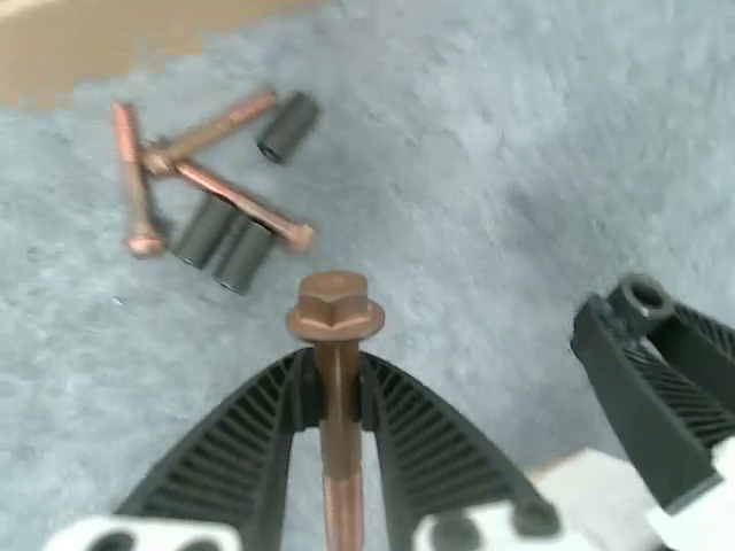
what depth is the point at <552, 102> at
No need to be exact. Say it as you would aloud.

Thirty-two centimetres

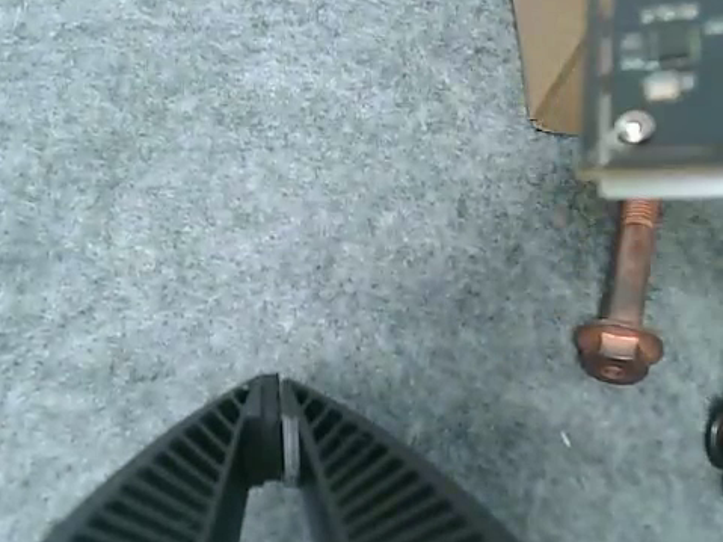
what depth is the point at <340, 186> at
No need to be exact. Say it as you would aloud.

Twenty centimetres

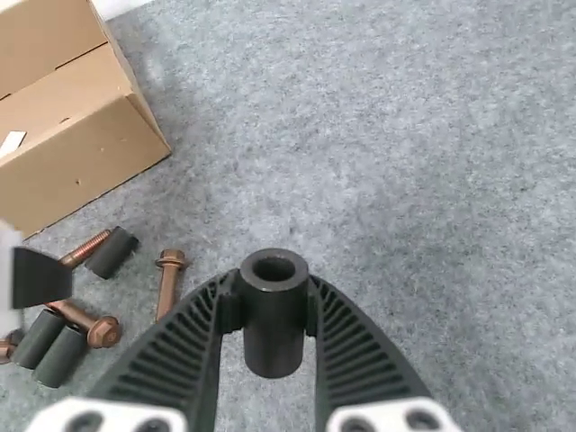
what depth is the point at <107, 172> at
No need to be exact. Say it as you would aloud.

Thirty centimetres

